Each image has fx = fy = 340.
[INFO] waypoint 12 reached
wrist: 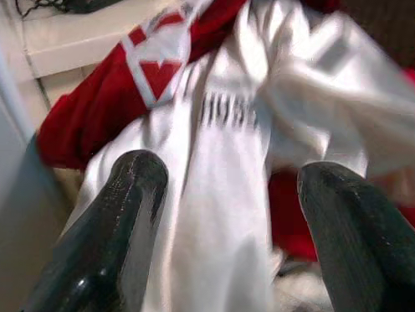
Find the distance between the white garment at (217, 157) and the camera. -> 0.189 meters
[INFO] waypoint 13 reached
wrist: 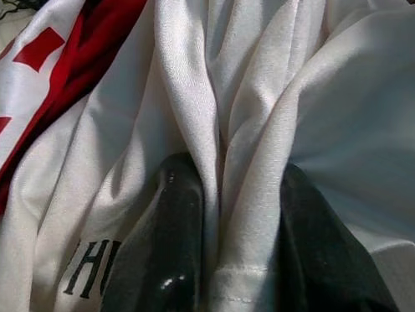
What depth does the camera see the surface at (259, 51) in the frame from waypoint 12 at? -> 0.220 meters
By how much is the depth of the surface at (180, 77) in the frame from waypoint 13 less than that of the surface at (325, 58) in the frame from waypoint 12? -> 0.117 meters
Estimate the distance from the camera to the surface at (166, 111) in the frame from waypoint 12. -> 0.207 meters
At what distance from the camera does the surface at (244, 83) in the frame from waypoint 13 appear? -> 0.085 meters
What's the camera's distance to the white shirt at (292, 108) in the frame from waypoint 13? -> 0.080 meters
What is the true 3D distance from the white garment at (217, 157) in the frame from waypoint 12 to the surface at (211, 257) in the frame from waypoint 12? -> 0.054 meters
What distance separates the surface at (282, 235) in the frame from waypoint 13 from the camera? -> 0.065 meters
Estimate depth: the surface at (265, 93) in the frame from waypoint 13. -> 0.081 meters
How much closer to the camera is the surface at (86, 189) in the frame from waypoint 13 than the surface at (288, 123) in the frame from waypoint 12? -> 0.090 meters
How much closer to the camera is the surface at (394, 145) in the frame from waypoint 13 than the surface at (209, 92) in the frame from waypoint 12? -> 0.112 meters
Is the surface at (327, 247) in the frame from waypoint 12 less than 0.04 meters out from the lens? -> nope
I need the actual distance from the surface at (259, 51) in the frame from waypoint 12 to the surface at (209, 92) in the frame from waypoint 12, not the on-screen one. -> 0.048 meters
